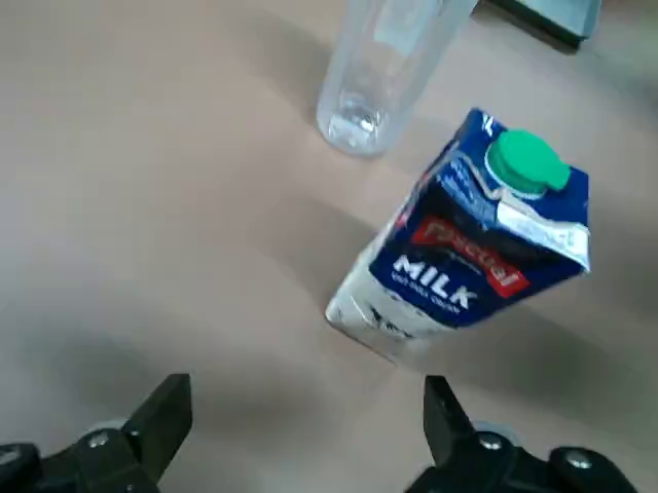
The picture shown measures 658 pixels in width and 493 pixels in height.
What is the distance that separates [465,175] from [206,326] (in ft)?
0.73

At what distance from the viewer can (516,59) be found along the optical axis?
55.0 cm

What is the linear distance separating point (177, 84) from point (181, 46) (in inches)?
2.11

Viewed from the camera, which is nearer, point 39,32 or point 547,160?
point 547,160

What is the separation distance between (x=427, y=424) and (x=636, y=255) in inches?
17.74

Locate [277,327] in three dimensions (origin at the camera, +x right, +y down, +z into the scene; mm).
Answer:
(-43, 60, 318)

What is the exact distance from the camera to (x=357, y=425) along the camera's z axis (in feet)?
0.99

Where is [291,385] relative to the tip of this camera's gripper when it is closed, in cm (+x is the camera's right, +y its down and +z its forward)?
(-2.2, 5.1, 14.6)

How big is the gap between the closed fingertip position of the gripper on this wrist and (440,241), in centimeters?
8.4

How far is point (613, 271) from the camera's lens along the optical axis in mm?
431

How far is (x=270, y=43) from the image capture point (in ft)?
1.46

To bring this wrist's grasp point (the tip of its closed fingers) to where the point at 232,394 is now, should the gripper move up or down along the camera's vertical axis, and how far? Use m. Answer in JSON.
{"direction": "down", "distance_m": 0.054}

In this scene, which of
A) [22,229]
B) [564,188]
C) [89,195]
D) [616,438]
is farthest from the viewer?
[616,438]

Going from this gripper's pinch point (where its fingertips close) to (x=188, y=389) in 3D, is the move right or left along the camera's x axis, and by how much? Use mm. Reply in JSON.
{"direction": "left", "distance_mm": 44}

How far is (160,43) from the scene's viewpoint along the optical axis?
0.41 meters

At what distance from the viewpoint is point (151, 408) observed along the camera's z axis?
0.374 ft

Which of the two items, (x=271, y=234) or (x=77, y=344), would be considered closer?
(x=77, y=344)

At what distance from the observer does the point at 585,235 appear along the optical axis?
0.16 meters

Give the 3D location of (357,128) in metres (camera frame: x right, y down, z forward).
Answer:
(0.025, -0.118, 0.381)

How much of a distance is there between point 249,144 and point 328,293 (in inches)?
6.44

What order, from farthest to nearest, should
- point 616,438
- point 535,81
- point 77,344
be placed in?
point 535,81
point 616,438
point 77,344

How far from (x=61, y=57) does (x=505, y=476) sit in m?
0.47

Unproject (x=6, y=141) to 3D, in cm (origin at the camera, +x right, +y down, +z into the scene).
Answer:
(-26.7, -9.2, 32.6)

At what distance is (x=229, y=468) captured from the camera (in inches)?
10.65

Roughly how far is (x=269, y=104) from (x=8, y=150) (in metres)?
0.23

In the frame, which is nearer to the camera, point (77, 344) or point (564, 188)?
point (564, 188)

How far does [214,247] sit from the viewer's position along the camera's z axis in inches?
13.09
